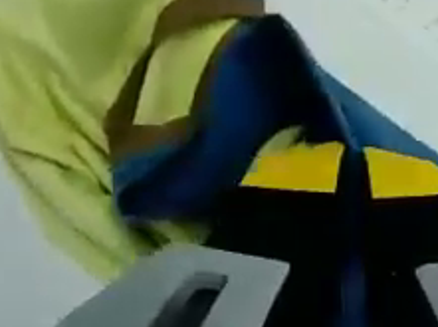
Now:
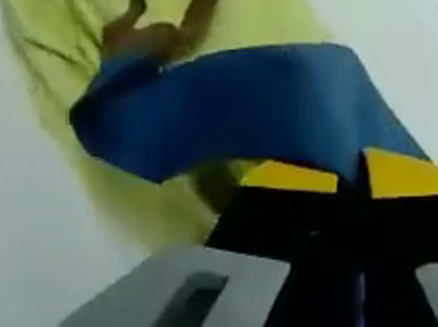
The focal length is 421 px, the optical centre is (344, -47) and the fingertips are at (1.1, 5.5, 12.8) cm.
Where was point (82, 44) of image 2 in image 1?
[73, 144]
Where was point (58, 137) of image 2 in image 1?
[67, 252]
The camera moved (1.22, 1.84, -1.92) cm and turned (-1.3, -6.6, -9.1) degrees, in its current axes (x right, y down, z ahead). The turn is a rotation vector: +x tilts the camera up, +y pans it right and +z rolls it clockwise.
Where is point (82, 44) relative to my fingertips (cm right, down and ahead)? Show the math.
Match in image 1: (73, 144)
Lens distortion: too large to triangulate
Depth by eye ≈ 17.6 cm
Right of the camera ≈ -13.0 cm
Down from the camera ≈ 4.5 cm
From the fingertips = (right, down, depth) - fingertips = (-13.0, 4.5, 17.6) - (1.1, 5.5, 12.8) = (-14.1, -1.0, 4.8) cm
Between the fingers? no
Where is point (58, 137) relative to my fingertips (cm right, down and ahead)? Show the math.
Match in image 1: (67, 252)
Lens distortion: too large to triangulate
Depth by eye ≈ 15.2 cm
Right of the camera ≈ -13.7 cm
Down from the camera ≈ 8.8 cm
From the fingertips = (right, down, depth) - fingertips = (-13.7, 8.8, 15.2) - (1.1, 5.5, 12.8) = (-14.8, 3.3, 2.4) cm
Between the fingers? no
